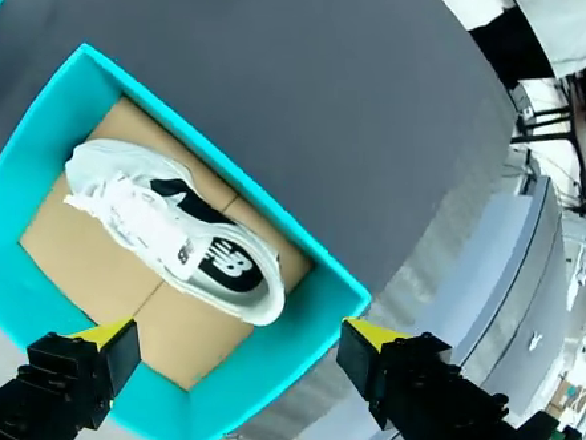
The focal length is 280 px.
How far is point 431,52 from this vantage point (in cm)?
43.6

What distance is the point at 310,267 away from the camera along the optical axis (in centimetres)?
39.4

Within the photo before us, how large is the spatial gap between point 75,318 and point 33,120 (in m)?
0.269

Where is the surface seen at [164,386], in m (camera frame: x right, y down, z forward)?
(-0.179, 0.250, 0.331)

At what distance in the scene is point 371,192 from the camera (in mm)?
415

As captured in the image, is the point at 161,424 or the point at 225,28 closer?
the point at 161,424

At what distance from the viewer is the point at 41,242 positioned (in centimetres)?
27.7

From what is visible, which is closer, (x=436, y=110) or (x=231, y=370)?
(x=231, y=370)

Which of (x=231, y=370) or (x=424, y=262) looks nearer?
(x=231, y=370)

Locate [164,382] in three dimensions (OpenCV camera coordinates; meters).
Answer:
(-0.181, 0.247, 0.338)

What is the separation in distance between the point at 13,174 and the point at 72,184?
0.073m

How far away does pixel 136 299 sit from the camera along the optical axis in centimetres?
32.8

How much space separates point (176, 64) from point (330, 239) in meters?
0.328

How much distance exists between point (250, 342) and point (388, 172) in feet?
1.069

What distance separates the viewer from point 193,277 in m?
0.297

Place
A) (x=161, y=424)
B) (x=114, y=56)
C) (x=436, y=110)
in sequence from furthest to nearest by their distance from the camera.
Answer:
(x=436, y=110) → (x=114, y=56) → (x=161, y=424)

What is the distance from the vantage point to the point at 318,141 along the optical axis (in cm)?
38.2

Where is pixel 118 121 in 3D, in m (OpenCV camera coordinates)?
(-0.220, -0.130, 0.296)

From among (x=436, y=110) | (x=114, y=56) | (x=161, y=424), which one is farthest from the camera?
(x=436, y=110)

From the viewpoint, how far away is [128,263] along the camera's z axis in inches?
12.63

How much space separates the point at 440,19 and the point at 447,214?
0.430 meters

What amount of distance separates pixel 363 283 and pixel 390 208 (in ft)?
0.410

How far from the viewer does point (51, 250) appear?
28.3 centimetres
